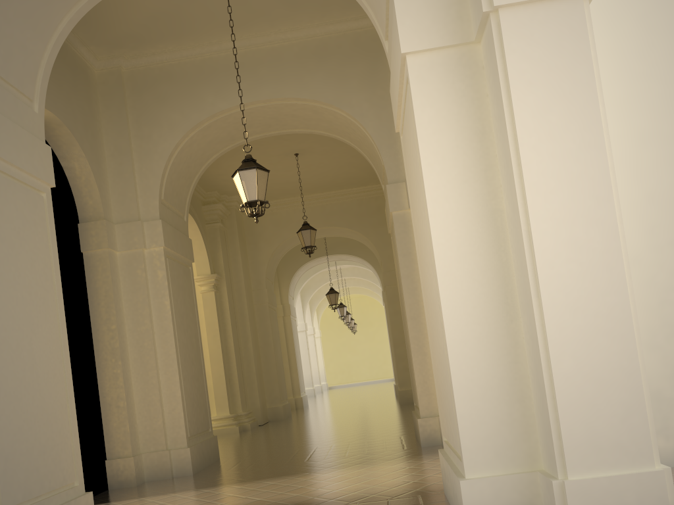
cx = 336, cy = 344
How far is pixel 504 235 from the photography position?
419cm

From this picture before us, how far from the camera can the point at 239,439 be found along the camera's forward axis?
13.3 m

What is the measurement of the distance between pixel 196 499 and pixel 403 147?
4.60m

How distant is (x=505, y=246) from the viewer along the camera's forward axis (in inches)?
165

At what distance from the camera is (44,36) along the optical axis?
5.70 meters

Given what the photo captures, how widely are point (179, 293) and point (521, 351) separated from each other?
668 centimetres

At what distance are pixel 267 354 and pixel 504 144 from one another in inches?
549

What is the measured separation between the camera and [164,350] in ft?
29.4

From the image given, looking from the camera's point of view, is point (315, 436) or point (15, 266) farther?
point (315, 436)

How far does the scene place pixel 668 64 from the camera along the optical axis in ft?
18.1

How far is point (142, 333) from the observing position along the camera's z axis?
8.89 m

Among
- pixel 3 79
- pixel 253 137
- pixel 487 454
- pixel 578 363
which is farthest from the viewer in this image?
pixel 253 137

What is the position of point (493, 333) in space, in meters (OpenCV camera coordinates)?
(1.14, -0.08, 4.17)

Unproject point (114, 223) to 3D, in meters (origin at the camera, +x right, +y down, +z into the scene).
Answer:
(-3.47, -1.88, 8.98)

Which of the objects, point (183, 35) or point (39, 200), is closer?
point (39, 200)

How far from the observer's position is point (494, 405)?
415 centimetres

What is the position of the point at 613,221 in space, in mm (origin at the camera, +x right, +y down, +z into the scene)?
(1795, -797, 3747)

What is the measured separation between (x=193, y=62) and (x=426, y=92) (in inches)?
244

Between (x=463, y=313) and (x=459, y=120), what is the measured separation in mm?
1422

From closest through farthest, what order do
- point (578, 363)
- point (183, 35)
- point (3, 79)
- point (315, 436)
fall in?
point (578, 363)
point (3, 79)
point (183, 35)
point (315, 436)

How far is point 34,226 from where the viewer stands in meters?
5.53

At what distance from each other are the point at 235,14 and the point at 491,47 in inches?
226
